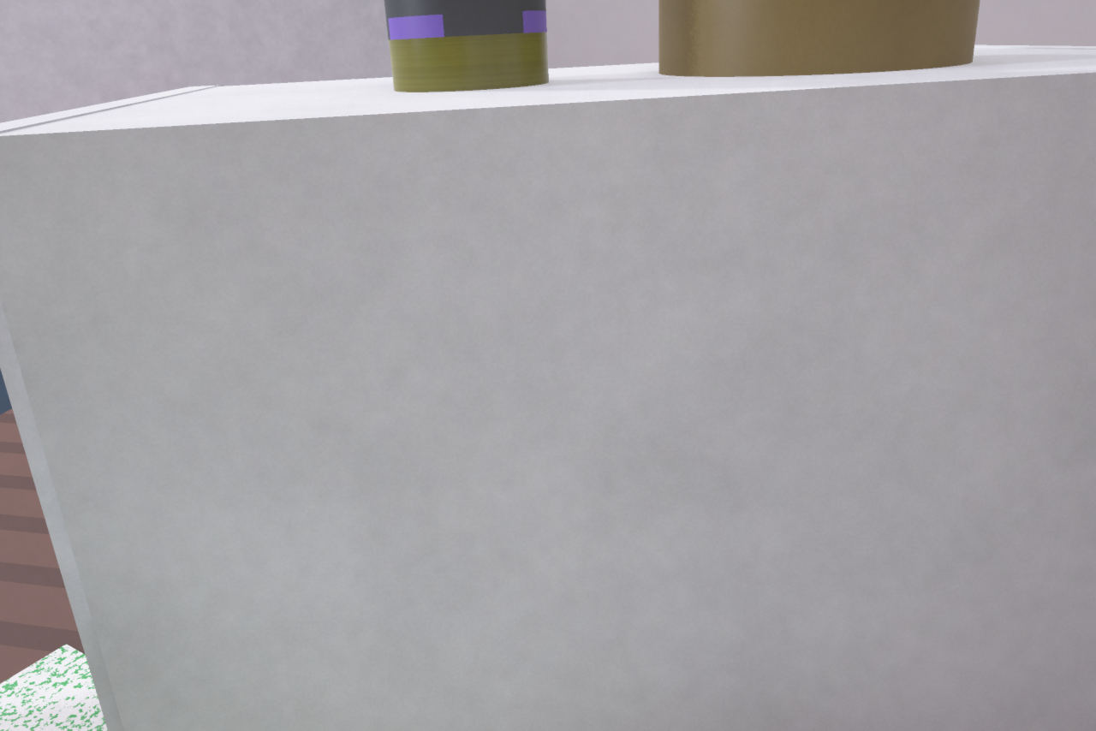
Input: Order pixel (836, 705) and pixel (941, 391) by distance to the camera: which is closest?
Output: That's pixel (941, 391).
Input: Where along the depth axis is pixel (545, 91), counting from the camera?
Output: That's 23.3 cm.
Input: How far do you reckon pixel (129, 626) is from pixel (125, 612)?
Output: Around 0.5 cm, point to point.
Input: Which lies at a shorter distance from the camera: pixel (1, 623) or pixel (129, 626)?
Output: Pretty sure it's pixel (129, 626).
